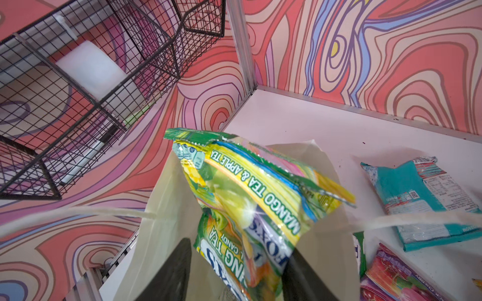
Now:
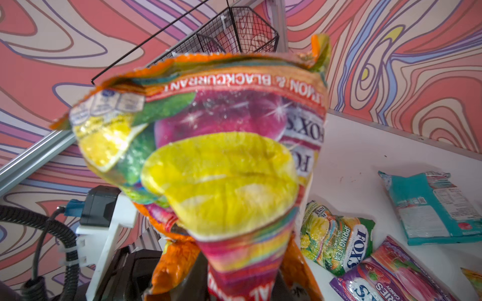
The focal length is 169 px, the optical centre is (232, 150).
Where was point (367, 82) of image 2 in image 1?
[338, 59]
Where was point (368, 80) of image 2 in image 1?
[339, 56]
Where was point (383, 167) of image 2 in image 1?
[364, 157]
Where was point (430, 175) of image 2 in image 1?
[418, 163]
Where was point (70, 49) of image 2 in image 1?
out of view
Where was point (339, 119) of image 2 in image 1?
[310, 105]
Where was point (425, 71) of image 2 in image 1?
[402, 39]
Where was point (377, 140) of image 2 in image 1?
[353, 125]
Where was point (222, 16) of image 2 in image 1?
out of view
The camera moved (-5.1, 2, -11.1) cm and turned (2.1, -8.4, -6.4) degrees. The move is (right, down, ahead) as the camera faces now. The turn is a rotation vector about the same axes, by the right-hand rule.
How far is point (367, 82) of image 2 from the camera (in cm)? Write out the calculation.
In image 1: (338, 59)
Lens distortion: small, but non-square pixels can throw off triangulation
Depth by eye ≈ 50.3 cm
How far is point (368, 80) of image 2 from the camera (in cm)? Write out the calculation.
In image 1: (339, 56)
Lens distortion: small, but non-square pixels can throw off triangulation
Depth by eye ≈ 49.6 cm
